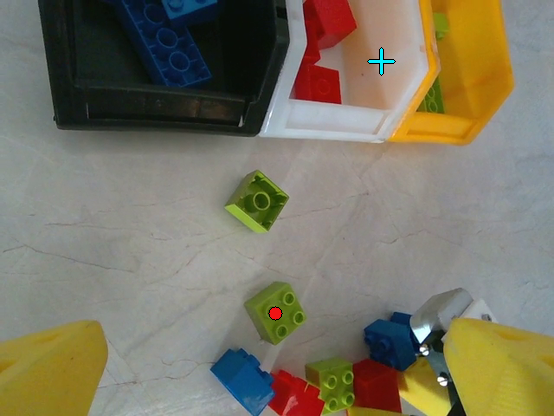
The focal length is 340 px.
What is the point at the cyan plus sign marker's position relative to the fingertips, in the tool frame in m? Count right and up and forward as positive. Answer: +0.089, +0.060, +0.231
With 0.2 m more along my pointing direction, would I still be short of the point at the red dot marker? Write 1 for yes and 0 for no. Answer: 0
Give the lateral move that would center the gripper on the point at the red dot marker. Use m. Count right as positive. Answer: +0.002
